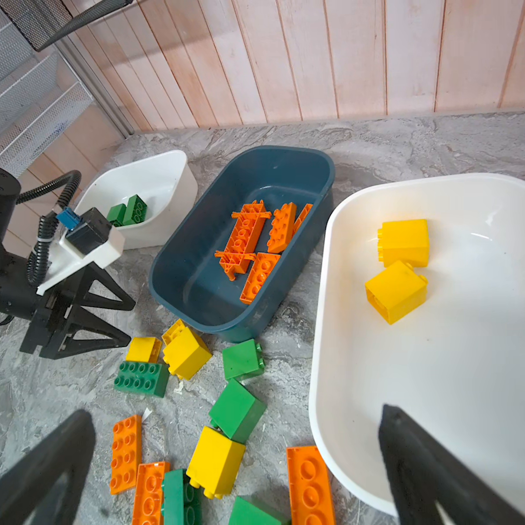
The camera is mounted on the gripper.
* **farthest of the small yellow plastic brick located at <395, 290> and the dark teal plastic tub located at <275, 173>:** dark teal plastic tub
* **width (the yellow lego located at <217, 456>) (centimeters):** 4.2
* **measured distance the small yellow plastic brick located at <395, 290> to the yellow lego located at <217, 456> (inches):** 8.1
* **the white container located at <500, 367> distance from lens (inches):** 8.9
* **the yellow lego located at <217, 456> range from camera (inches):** 10.0
